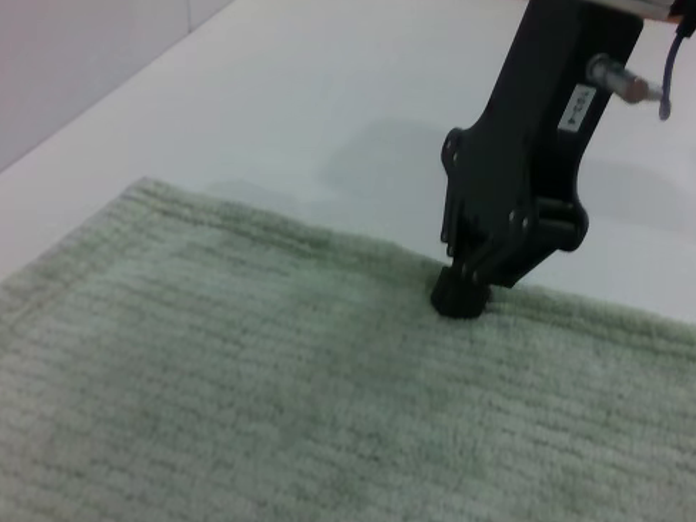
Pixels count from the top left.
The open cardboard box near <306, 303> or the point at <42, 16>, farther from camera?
I can't tell, because I don't see any open cardboard box.
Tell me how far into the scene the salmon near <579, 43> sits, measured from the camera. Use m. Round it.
No salmon in view, so I can't say.
Depth reading at the point at <394, 180>? Use m. Round it.
Its depth is about 0.45 meters.
Where in the image do you see the towel, and how far from the camera (in m)?
<283, 492>, 0.28 meters
does the point at <171, 454> sit further than 0.7 meters away from the lens
Nope.
